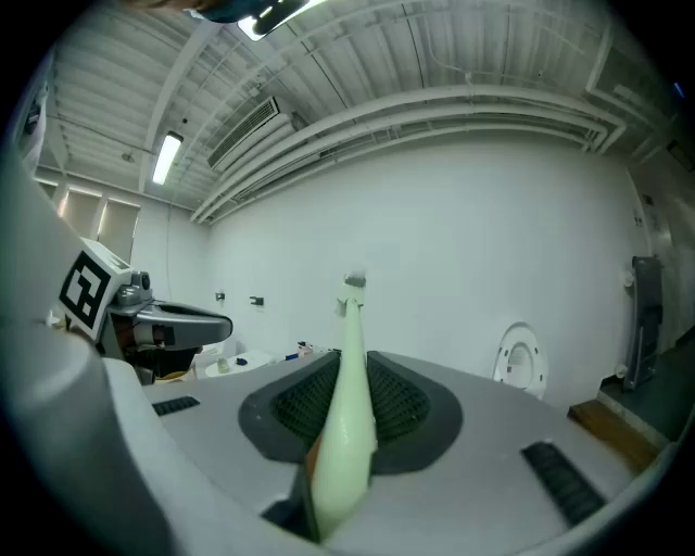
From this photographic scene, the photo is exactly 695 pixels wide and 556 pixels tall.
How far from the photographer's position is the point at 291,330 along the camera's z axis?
163.8cm

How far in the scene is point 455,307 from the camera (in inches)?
40.03

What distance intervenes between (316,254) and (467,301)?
1.35 meters

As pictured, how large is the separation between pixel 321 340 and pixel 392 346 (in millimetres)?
656

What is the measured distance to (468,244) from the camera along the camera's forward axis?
1.01m

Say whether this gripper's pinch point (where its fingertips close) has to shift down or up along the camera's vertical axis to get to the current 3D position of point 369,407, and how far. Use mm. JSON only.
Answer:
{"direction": "down", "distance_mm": 23}

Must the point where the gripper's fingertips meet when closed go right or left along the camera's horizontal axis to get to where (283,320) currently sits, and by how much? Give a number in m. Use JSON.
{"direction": "left", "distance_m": 0.733}

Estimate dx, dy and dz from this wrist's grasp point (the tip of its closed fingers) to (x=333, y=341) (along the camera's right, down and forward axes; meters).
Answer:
(-0.144, 0.554, 1.297)

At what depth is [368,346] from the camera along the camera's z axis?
1.26 m

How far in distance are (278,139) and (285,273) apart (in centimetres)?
141.9

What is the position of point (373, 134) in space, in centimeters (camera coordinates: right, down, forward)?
(21.4, -135.0, 129.2)

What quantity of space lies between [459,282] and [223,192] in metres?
3.44

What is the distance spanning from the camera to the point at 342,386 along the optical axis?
89 mm

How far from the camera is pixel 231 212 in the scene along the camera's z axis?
2675mm

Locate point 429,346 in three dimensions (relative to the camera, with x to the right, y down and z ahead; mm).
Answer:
(569, 529, 1063)

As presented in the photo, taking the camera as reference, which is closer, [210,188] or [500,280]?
[500,280]

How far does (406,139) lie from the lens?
117.2 centimetres

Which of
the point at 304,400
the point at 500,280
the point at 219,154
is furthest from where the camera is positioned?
the point at 219,154

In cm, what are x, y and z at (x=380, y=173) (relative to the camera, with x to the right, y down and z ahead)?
(27.7, -94.0, 137.6)

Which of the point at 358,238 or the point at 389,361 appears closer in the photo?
the point at 389,361

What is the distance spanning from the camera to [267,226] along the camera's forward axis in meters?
2.03

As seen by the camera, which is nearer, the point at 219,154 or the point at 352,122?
the point at 352,122

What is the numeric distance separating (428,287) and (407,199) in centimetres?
72.8

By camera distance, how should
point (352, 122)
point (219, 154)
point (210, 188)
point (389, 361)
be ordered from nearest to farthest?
point (389, 361)
point (352, 122)
point (219, 154)
point (210, 188)

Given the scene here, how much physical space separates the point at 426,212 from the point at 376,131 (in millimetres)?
961

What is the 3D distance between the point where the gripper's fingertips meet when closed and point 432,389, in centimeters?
6.5

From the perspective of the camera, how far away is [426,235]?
3.787ft
